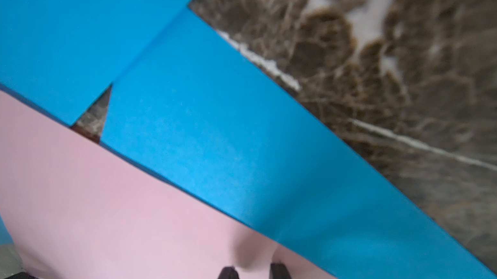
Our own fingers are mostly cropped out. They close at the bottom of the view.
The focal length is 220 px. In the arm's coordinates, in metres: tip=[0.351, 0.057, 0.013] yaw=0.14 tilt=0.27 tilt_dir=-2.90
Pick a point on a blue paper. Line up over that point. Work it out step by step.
Blue paper: at (49, 27)
Where the gripper would land: (255, 270)
Gap right in the image ~ -0.066 m
Gap up in the image ~ 0.091 m
Image right, in the arm's axes = (cos(yaw), sin(yaw)) = (cos(0.14), sin(0.14)) = (0.990, 0.140)
Image up, in the arm's axes = (-sin(yaw), cos(yaw)) = (-0.140, 0.990)
Move = gap right * image right + gap up * image up = -0.066 * (0.990, 0.140) + 0.091 * (-0.140, 0.990) = (-0.078, 0.081) m
New position = tip + move = (0.351, 0.057) + (-0.078, 0.081) = (0.273, 0.138) m
Length of the move = sqrt((-0.078)**2 + 0.081**2) = 0.112 m
Already lined up (within 0.02 m)? 0.112 >= 0.02, so no
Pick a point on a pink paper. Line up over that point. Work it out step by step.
Pink paper: at (122, 241)
Where the gripper would land: (255, 270)
Gap right in the image ~ -0.070 m
Gap up in the image ~ 0.001 m
Image right, in the arm's axes = (cos(yaw), sin(yaw)) = (cos(0.14), sin(0.14)) = (0.990, 0.140)
Image up, in the arm's axes = (-sin(yaw), cos(yaw)) = (-0.140, 0.990)
Move = gap right * image right + gap up * image up = -0.070 * (0.990, 0.140) + 0.001 * (-0.140, 0.990) = (-0.069, -0.009) m
New position = tip + move = (0.351, 0.057) + (-0.069, -0.009) = (0.282, 0.048) m
Length of the move = sqrt((-0.069)**2 + (-0.009)**2) = 0.070 m
Already lined up (within 0.02 m)? 0.070 >= 0.02, so no
